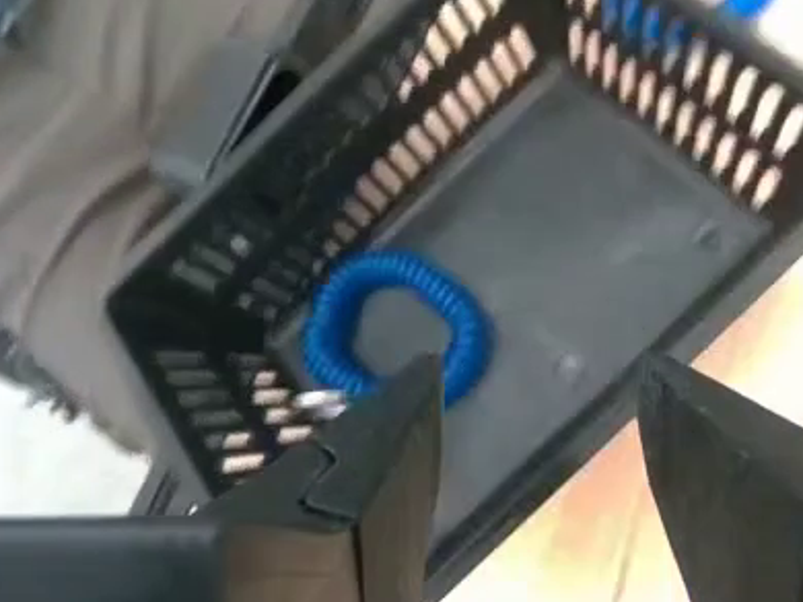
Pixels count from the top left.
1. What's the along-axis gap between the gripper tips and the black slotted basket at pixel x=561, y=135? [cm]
~10.6 centimetres
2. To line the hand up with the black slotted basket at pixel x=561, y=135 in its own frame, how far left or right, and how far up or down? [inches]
right by 0.4 inches / up by 0.8 inches
